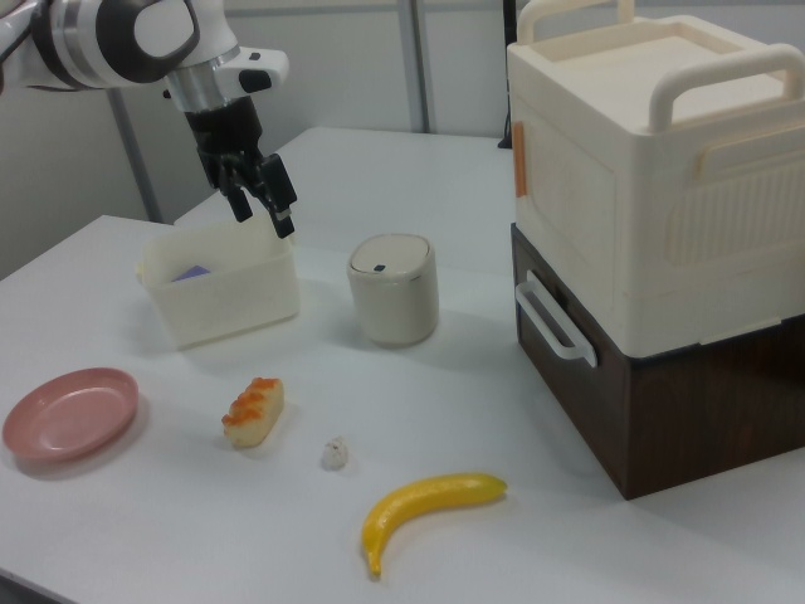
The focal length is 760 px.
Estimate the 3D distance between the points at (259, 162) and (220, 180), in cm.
10.4
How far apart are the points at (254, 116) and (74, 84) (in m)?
0.188
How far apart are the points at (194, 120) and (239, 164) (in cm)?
7.0
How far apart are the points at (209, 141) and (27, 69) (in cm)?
18.9
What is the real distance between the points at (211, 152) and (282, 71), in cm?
12.2
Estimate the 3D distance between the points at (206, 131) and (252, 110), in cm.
5.7
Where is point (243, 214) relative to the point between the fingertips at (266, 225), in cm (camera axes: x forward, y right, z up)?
2.4, -3.3, 1.7
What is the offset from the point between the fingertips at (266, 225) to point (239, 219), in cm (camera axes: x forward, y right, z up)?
2.3, -3.7, 1.0
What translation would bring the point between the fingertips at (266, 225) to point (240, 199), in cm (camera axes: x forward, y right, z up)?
1.6, -3.4, 3.5
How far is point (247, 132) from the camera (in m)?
0.847
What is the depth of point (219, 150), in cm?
84.5
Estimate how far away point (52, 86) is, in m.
0.764
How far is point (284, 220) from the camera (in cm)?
89.0
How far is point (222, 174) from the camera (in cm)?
90.7
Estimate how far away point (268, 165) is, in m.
0.841
